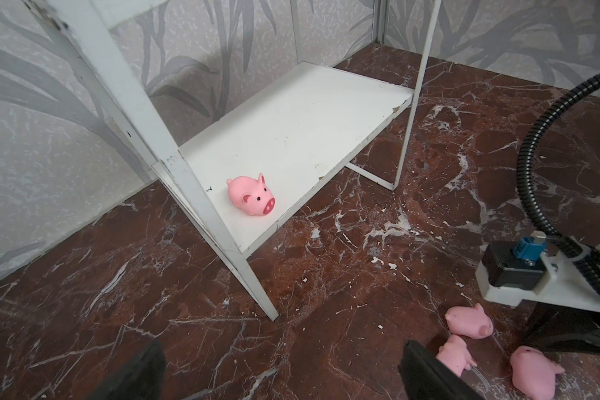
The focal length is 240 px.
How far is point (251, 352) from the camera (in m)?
0.324
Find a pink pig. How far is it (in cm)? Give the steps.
Location: (249, 192)
Opposite edges: (230, 198), (271, 192)
Apparent size = √((271 - 230)² + (198 - 192)²) = 41 px
Real size ≈ 4.0 cm
Distance = focal length × real size / apparent size = 240 × 4.0 / 41 = 23.4 cm
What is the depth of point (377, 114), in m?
0.289
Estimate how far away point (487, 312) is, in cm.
29.6
